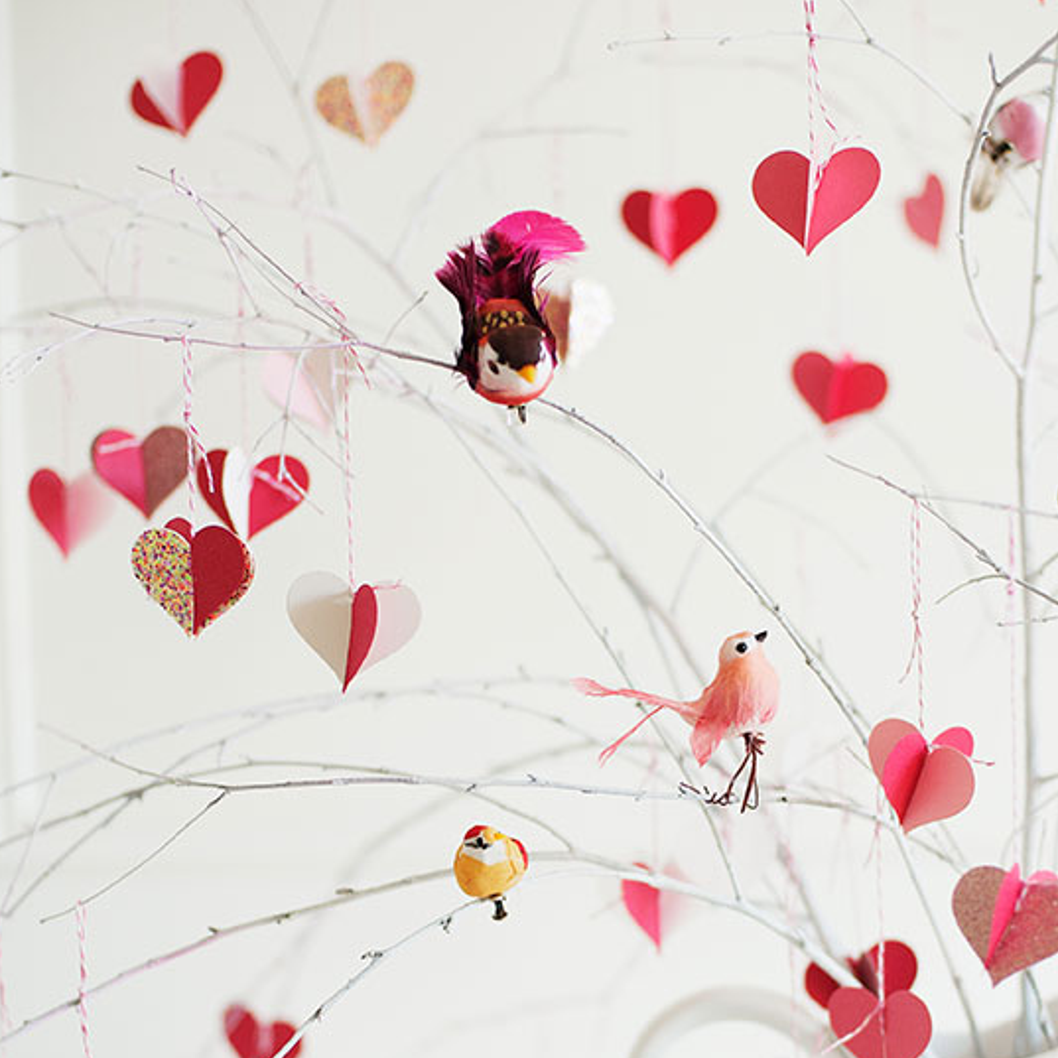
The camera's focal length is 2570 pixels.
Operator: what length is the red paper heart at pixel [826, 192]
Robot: 4.2 centimetres.
